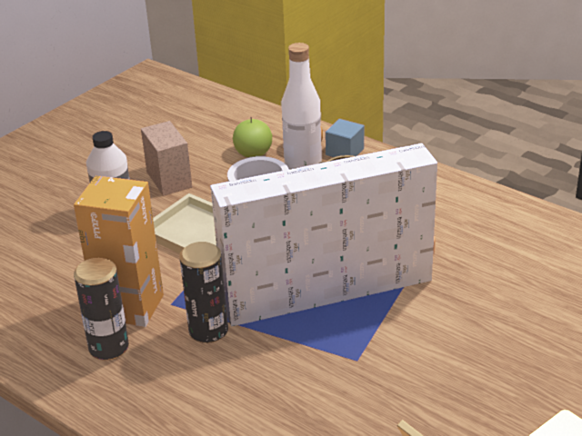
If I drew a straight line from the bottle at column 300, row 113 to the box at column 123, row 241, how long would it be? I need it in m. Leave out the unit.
0.40
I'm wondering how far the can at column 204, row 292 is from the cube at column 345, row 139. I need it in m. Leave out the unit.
0.49
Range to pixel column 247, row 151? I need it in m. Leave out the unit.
1.74
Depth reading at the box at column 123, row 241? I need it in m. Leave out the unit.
1.35
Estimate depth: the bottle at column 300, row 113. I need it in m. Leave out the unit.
1.62
